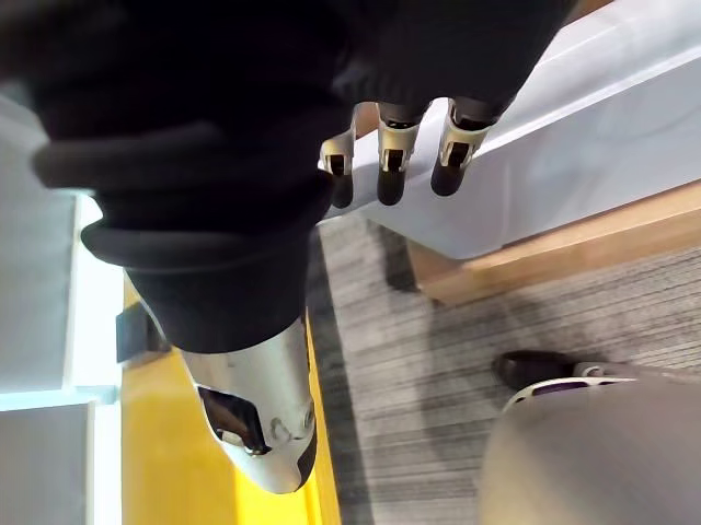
**So which is further, pixel (657, 178) or pixel (677, 138)?
(A) pixel (657, 178) (B) pixel (677, 138)**
A

**How do pixel (314, 506) and pixel (558, 216) compare, which is closer to the camera?
(A) pixel (558, 216) (B) pixel (314, 506)**
A

**What's the camera depth reading for pixel (191, 314)?
(A) 5.9 cm (B) 3.0 cm (C) 0.8 cm (D) 1.5 cm**
A

**distance pixel (191, 314) and pixel (543, 236)
(A) 42.8 cm (B) 30.1 cm**
A

**From where this photo was taken, how far away is pixel (543, 236)?
(A) 39.0 cm (B) 80.3 cm**
A

**Looking at this photo, what's the depth of pixel (642, 171)?
(A) 17.9 cm (B) 8.5 cm (C) 26.1 cm (D) 12.3 cm**
C

